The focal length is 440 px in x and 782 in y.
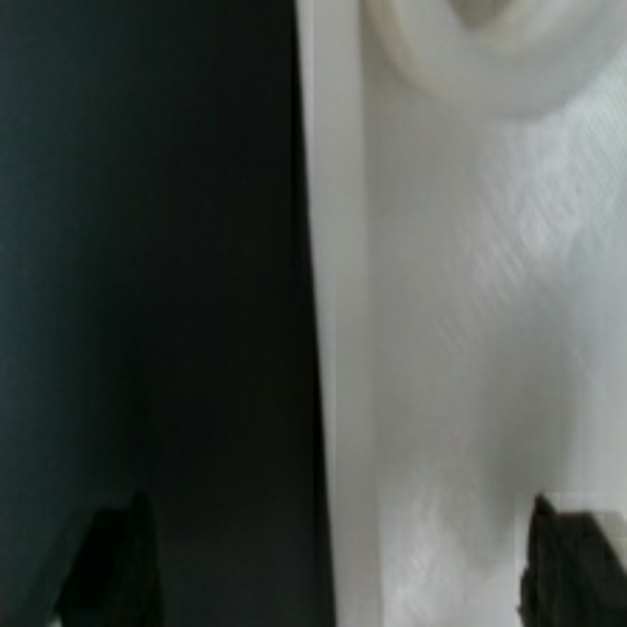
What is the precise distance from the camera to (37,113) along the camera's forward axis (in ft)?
0.282

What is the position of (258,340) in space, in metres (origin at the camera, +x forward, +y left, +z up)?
(0.096, 0.013, -0.004)

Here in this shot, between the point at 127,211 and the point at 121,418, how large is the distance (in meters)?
0.026

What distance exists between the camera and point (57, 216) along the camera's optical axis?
90mm

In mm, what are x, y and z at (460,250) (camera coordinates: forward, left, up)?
(97, -31, 7)

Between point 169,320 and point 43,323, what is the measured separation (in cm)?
2.6

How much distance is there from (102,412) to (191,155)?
38 millimetres

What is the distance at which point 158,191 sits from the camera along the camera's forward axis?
9.0cm

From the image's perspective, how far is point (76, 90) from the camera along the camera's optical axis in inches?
3.38

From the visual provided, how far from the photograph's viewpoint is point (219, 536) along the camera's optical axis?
104 millimetres

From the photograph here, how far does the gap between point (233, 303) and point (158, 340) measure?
17 mm

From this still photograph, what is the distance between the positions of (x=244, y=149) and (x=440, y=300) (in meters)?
0.047

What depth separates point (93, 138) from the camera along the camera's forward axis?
0.087 m

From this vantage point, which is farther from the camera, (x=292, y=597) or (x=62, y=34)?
(x=292, y=597)

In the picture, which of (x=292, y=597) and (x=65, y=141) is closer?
(x=65, y=141)

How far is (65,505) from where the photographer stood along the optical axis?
0.101m

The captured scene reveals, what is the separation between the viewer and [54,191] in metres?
0.089

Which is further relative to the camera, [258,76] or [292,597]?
[292,597]

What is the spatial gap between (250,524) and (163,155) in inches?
1.99

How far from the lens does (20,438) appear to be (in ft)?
0.320

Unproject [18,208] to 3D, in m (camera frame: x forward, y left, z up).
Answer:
(0.089, 0.060, 0.011)
